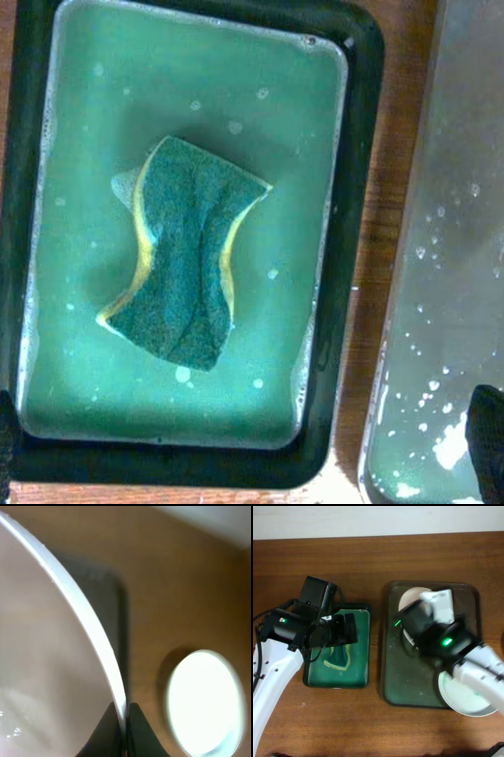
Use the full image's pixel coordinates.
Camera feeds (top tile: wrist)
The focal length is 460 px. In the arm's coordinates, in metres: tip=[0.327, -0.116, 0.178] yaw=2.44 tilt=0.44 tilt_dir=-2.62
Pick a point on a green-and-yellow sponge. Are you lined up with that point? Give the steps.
Green-and-yellow sponge: at (182, 252)
Spot straight below the gripper: (200, 297)
Error right in the picture ~ -0.010 m
Error up in the picture ~ 0.026 m
Picture right, in the arm's axes = (cos(yaw), sin(yaw)) = (cos(2.44), sin(2.44)) = (-0.764, 0.645)
Picture up, in the arm's axes = (-sin(yaw), cos(yaw)) = (-0.645, -0.764)
Move = error right * picture right + error up * picture up = -0.010 * (-0.764, 0.645) + 0.026 * (-0.645, -0.764) = (-0.009, -0.026) m
Target = tip + move = (0.327, -0.116) + (-0.009, -0.026) = (0.318, -0.142) m
Length of the move = sqrt((-0.009)**2 + (-0.026)**2) = 0.028 m
Lined up (within 0.02 m)? 0.028 >= 0.02, so no
